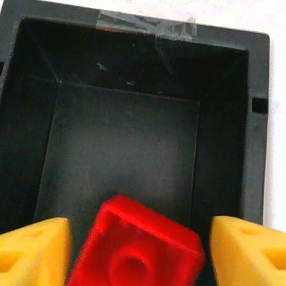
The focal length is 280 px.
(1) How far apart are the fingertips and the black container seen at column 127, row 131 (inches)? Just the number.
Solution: 4.1
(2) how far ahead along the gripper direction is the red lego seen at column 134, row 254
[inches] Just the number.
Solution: 0.7
